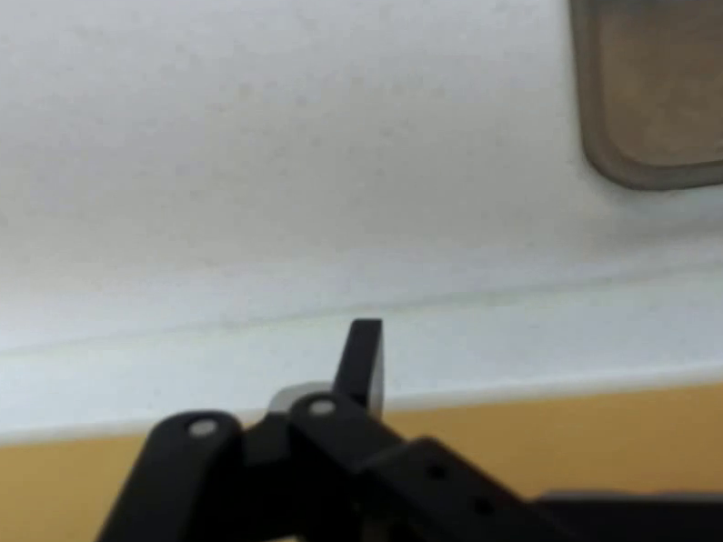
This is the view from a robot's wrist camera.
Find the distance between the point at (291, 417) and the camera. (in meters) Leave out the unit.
0.113
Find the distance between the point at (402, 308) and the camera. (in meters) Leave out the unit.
0.339
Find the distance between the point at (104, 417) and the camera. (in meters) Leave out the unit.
0.365
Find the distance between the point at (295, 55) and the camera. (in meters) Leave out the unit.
0.237
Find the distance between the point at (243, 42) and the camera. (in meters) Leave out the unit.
0.236
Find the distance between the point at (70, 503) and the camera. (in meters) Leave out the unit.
0.348
